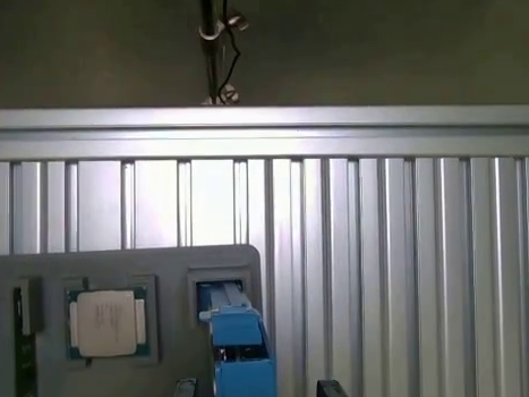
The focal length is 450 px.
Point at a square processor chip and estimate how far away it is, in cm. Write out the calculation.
Location: (107, 324)
Edges: (69, 325), (145, 322)
Size in the image = sqrt((145 - 69)^2 + (325 - 322)^2) = 76 px
True size: about 4.9 cm
Depth = focal length * true size / size in the image = 450 * 4.9 / 76 = 29.0 cm
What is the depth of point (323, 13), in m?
1.15
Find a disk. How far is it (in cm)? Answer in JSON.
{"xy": [241, 378], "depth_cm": 14.8}
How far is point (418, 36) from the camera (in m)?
1.16
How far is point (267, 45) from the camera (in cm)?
114.2
